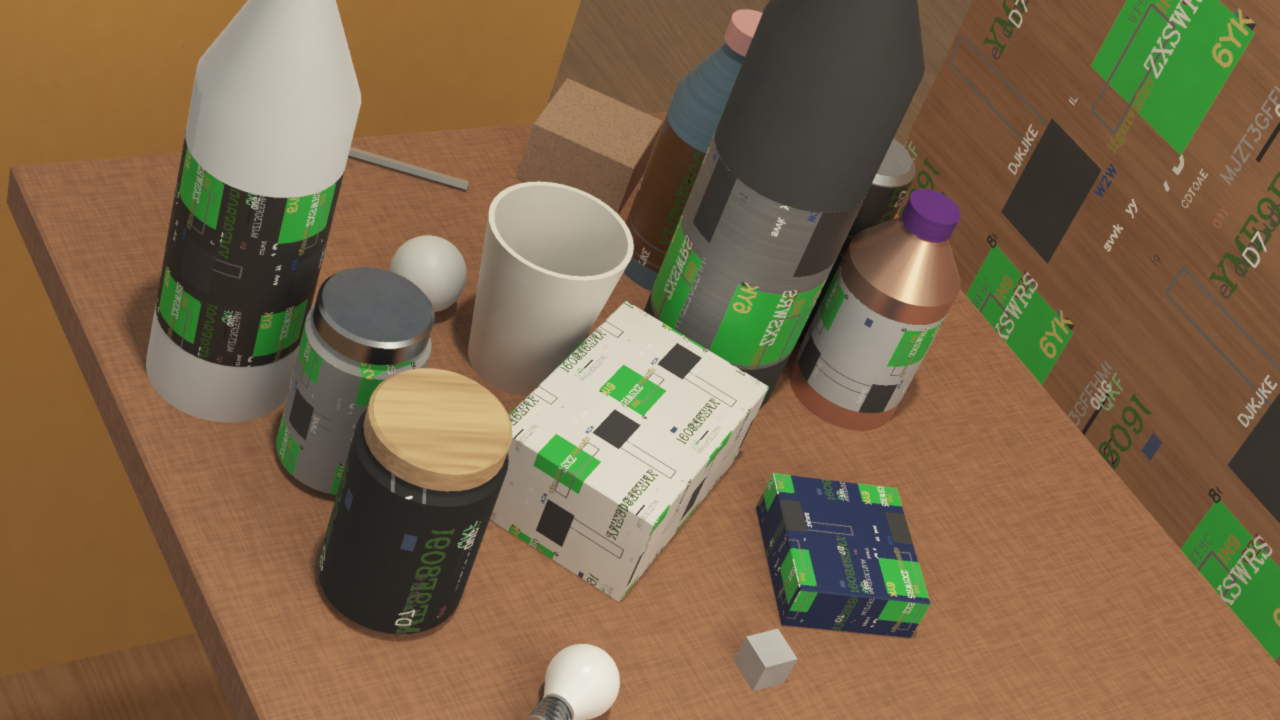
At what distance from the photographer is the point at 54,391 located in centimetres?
163.6

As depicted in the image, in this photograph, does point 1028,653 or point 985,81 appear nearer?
point 1028,653

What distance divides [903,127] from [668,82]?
1.365ft

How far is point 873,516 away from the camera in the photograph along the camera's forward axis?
1014mm

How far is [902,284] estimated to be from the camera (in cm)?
104.2

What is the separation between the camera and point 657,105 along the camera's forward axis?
2990 mm

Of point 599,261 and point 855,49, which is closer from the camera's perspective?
point 855,49

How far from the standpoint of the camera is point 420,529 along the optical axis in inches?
33.14

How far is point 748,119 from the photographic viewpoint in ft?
3.168

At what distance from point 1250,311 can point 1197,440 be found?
10.2cm

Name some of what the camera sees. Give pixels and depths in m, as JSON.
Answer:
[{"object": "cup", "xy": [534, 299], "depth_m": 0.988}]

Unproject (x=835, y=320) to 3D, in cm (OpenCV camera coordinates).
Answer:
(11.1, -2.2, 107.4)

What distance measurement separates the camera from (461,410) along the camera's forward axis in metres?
0.852

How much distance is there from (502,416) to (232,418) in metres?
0.181

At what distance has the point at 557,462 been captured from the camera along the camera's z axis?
0.928 m

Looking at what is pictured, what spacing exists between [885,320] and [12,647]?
1.147 meters

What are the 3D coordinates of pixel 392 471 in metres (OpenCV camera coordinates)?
(-0.109, 0.049, 0.828)

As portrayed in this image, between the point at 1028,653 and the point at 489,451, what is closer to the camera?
the point at 489,451
